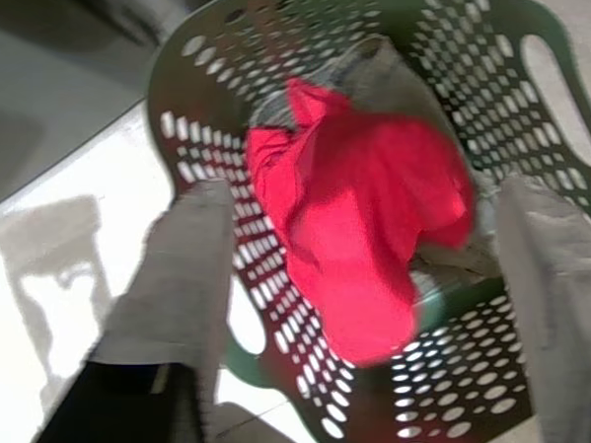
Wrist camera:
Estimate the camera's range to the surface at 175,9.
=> 56.0 cm
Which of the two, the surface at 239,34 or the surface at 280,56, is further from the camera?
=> the surface at 280,56
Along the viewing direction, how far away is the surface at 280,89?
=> 70.6 cm
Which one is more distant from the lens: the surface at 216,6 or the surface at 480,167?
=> the surface at 480,167
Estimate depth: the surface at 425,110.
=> 68.0 cm
